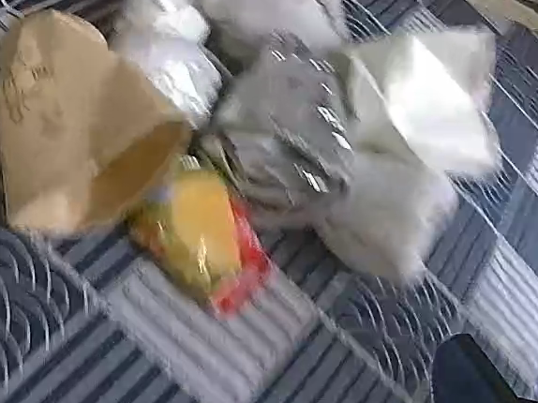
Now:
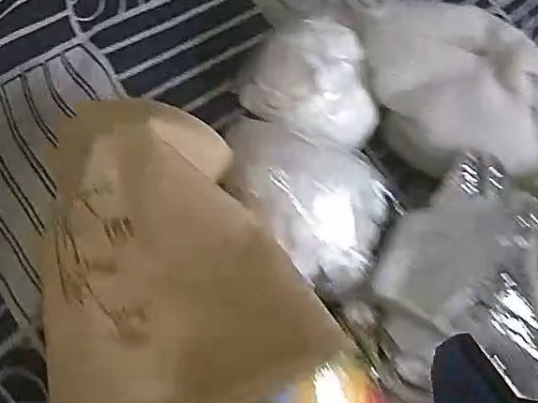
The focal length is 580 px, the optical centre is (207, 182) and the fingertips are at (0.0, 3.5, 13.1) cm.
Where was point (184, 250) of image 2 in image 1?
[81, 79]
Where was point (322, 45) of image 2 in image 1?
out of view
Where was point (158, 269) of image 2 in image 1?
[67, 91]
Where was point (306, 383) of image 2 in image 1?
[179, 183]
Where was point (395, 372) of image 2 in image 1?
[242, 174]
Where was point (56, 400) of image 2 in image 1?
[9, 189]
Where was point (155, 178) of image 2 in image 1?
[58, 41]
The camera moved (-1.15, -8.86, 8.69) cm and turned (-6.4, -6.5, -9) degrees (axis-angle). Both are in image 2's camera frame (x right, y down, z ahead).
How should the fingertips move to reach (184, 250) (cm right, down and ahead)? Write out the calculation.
In image 1: (81, 79)
Lens distortion: small
Corrected for the turn = (81, 79) rotated by (6.4, 6.5, 9) degrees = (169, -1)
Shift in y = -1 - 250 = -251 px
Pixels from centre = -1 - 182 = -183 px
Depth = (focal length * move down - pixels from centre * move ahead) / shift = (580 * (-8.86) - (-183) * 8.69) / (-251) = (-5138.8 - (-1590.27)) / (-251) = -3548.53 / (-251) = 14.1 cm
Right of the camera = (x - centre x) * depth / focal length = (184 - 207) * 14.1 / 580 = -0.6 cm
Down from the camera = (y - centre y) * depth / focal length = (250 - 182) * 14.1 / 580 = 1.7 cm
Offset = (right, down, depth) - fingertips = (-0.6, 1.7, 14.1) - (0.0, 3.5, 13.1) = (-0.6, -1.8, 1.0) cm
Is that point where the fingertips would close? maybe
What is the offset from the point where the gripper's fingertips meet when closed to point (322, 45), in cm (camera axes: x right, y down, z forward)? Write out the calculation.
In image 1: out of view, so can't triangulate
Estimated depth ~ 18.5 cm
Right of the camera ~ 3.8 cm
Down from the camera ~ -4.5 cm
Offset = (right, down, depth) - fingertips = (3.8, -4.5, 18.5) - (0.0, 3.5, 13.1) = (3.8, -8.0, 5.4) cm
Is that point where the fingertips would close? no
